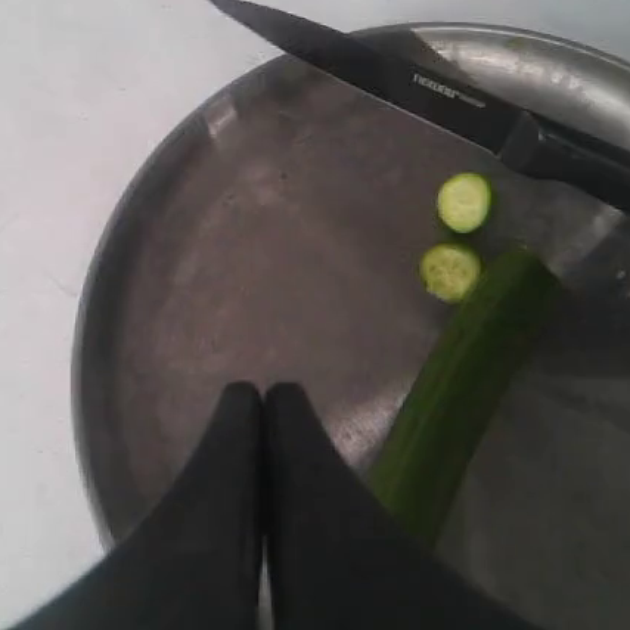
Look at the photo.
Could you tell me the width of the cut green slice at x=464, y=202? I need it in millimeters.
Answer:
18
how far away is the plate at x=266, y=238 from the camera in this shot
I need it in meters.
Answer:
0.272
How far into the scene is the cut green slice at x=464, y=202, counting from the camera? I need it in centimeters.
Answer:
26.3
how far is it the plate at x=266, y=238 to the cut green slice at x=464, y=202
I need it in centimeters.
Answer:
7.3
